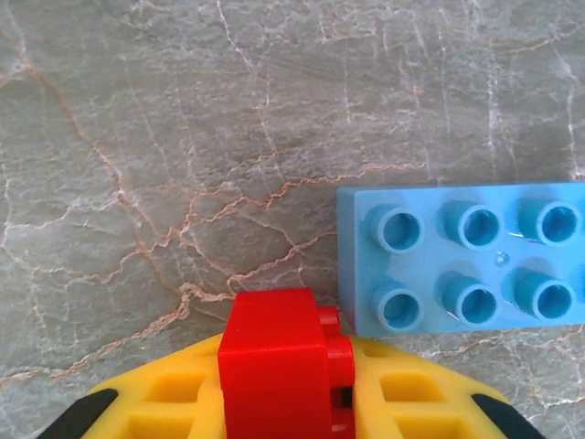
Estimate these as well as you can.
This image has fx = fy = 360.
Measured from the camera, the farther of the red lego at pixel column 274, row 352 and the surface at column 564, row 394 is the surface at column 564, row 394.
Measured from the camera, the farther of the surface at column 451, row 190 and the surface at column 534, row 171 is the surface at column 534, row 171.
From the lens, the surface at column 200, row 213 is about 90 millimetres away.
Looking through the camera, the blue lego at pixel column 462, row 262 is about 75 millimetres away.
